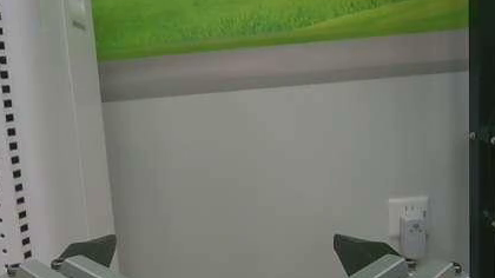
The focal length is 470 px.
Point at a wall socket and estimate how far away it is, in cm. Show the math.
Location: (410, 207)
Endpoints: (389, 219), (428, 219)
Apparent span = 428 - 389 = 39 px
Physical span ≈ 7.7 cm
Distance = focal length * physical span / apparent span = 470 * 7.7 / 39 = 92.8 cm
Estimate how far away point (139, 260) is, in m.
1.029
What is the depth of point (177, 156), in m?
0.992
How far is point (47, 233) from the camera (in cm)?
48.0
